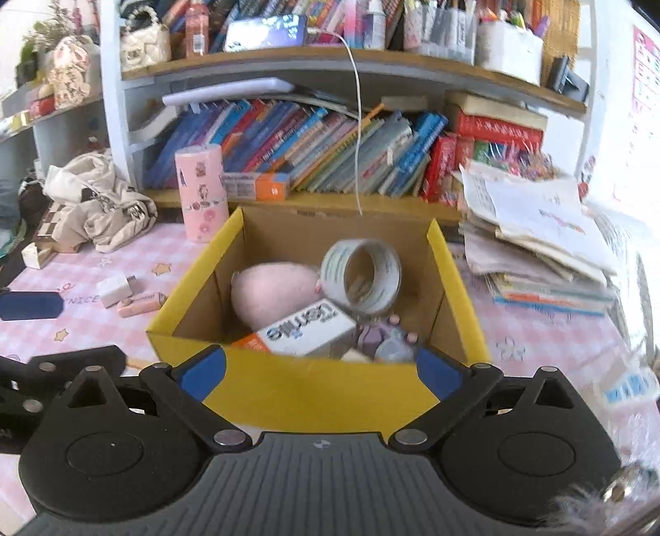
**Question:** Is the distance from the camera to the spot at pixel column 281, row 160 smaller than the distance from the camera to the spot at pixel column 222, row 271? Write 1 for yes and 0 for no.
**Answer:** 0

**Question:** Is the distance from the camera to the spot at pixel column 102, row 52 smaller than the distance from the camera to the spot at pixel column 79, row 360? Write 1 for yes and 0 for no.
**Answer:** 0

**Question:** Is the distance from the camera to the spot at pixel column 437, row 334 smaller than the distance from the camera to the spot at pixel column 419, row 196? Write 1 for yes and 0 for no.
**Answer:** 1

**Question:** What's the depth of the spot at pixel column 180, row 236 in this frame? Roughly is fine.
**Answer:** Estimated at 22 inches.

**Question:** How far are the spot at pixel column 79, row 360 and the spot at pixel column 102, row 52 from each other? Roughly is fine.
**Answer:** That's roughly 25 inches.

